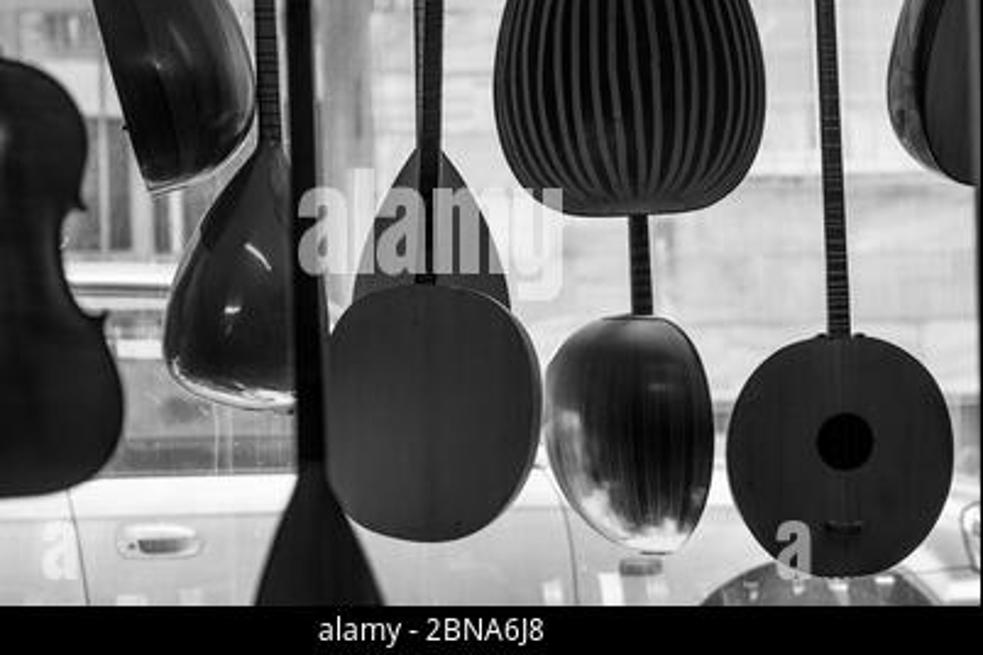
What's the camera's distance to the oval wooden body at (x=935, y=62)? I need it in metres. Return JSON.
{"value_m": 3.83}

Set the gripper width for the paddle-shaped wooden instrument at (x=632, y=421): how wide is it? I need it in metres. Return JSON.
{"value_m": 0.23}

